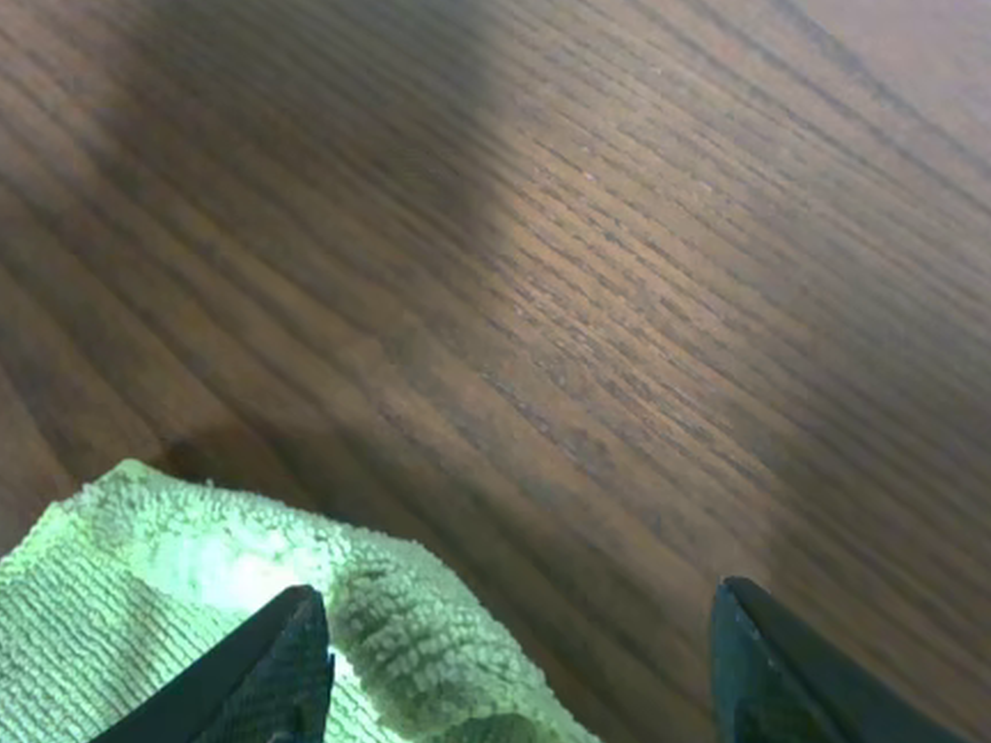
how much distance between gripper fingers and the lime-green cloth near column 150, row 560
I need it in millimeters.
Around 78 mm
